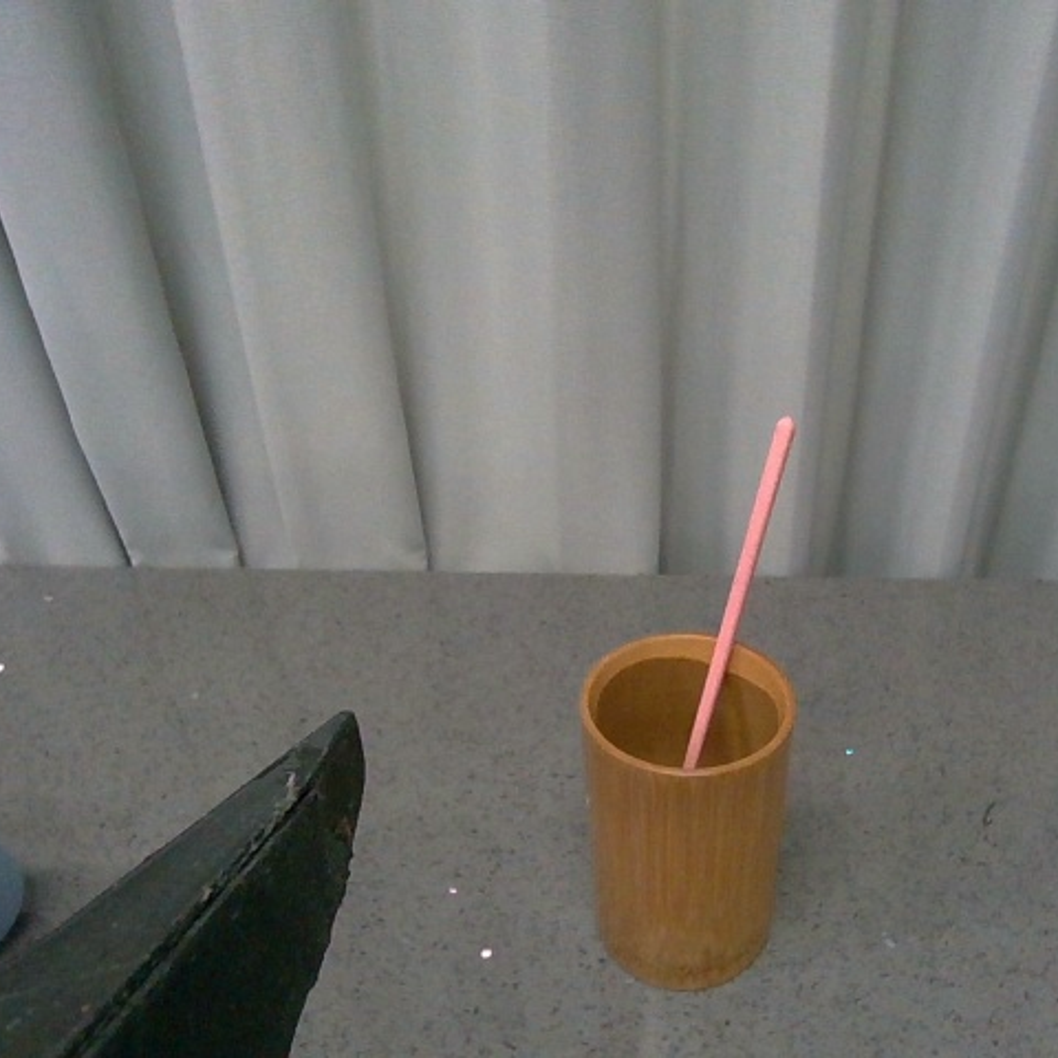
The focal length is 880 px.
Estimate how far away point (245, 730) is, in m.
0.506
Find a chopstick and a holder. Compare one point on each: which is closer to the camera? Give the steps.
Chopstick: at (739, 591), depth ≈ 35.6 cm
Holder: at (684, 827), depth ≈ 31.9 cm
Comparison: 31.9 < 35.6
Answer: holder
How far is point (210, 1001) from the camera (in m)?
0.070
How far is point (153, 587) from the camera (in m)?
0.629
